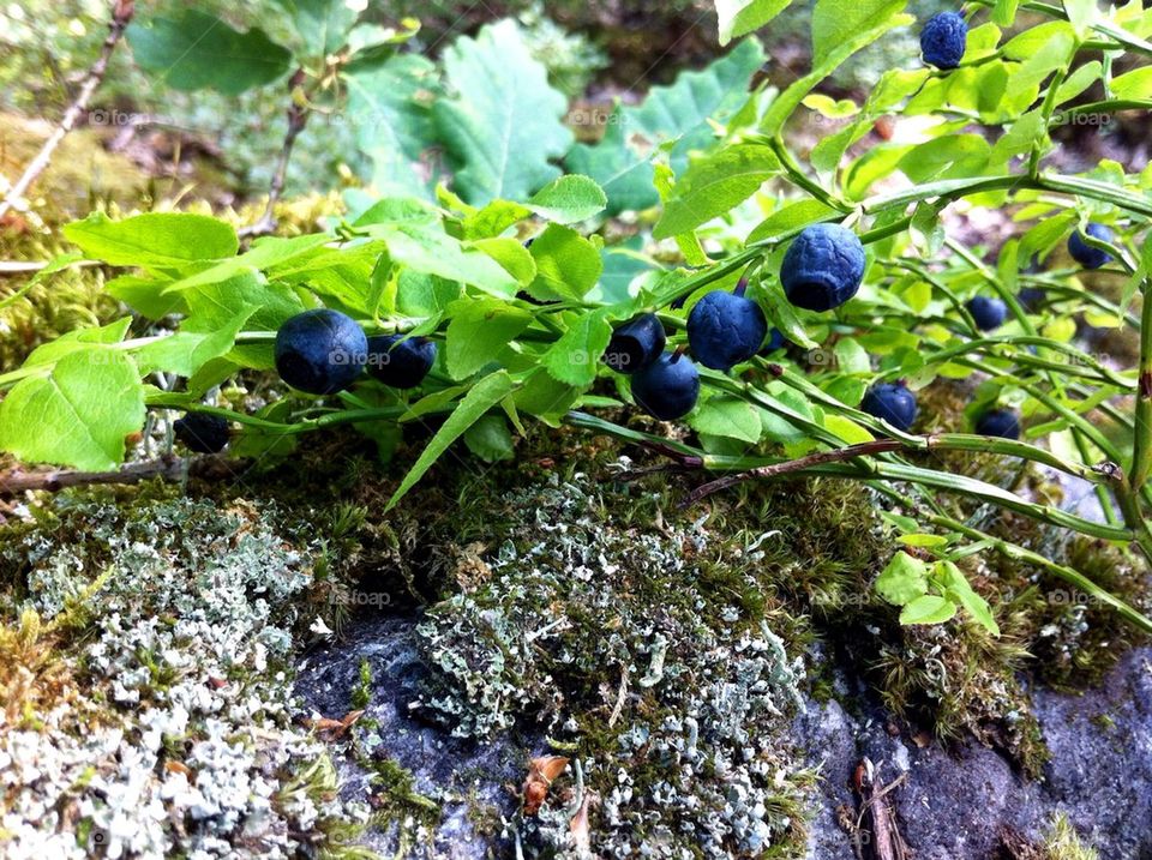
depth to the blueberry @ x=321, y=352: 11.0 cm
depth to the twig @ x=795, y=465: 13.2 cm
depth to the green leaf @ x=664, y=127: 19.3 cm
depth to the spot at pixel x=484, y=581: 13.3 cm
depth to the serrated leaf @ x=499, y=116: 18.7 cm
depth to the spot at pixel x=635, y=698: 12.9 cm
